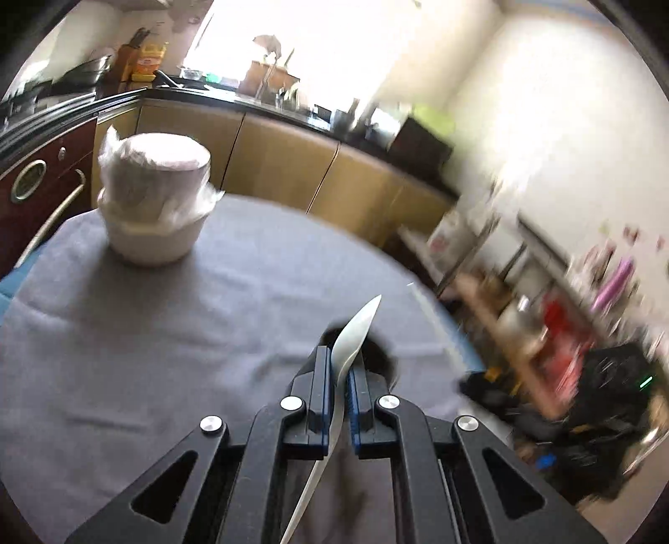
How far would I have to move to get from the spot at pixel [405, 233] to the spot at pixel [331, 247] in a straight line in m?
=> 0.890
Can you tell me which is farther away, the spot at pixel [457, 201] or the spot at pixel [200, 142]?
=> spot at pixel [457, 201]
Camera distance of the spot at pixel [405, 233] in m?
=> 1.342
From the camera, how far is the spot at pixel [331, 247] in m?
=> 0.572
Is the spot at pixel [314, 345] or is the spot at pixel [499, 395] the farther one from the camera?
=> spot at pixel [314, 345]
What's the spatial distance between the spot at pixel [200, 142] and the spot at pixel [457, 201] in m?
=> 1.431
